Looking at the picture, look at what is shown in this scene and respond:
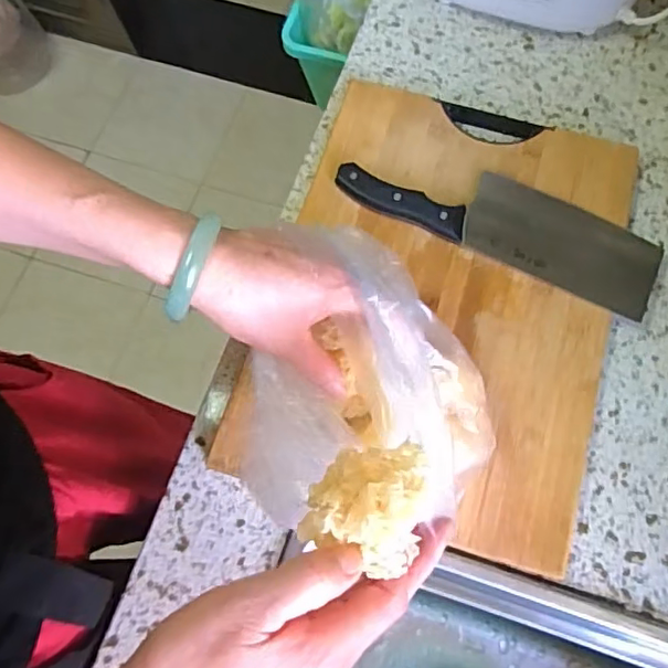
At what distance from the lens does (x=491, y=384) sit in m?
0.516

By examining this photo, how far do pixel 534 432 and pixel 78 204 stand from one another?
371 mm

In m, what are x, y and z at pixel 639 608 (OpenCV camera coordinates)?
(0.238, 0.212, 0.480)

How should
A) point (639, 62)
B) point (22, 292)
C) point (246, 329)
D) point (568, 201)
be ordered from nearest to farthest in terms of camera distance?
point (246, 329) < point (568, 201) < point (639, 62) < point (22, 292)

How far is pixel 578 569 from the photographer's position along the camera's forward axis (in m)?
0.494

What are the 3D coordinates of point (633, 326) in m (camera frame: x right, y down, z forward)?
(0.271, -0.008, 0.543)

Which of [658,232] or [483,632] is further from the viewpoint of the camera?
[483,632]

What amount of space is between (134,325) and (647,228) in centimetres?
117.4

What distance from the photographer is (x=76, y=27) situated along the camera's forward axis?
162.0 cm

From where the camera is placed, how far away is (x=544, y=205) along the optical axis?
0.550 meters

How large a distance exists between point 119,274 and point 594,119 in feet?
3.914

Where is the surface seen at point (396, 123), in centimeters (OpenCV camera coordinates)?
(6.1, -20.4, 58.4)

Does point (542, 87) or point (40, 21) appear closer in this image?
point (542, 87)

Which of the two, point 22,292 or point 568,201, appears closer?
point 568,201

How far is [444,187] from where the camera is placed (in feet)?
1.847

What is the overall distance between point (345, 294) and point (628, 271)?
11.83 inches

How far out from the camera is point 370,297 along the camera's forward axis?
372mm

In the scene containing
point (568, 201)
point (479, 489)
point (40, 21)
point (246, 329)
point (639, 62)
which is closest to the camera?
point (246, 329)

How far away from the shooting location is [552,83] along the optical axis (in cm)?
62.5

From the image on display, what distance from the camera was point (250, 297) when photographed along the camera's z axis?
1.143 feet

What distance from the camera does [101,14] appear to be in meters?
1.540

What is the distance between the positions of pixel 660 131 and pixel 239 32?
129.8cm

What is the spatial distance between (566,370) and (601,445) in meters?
0.071
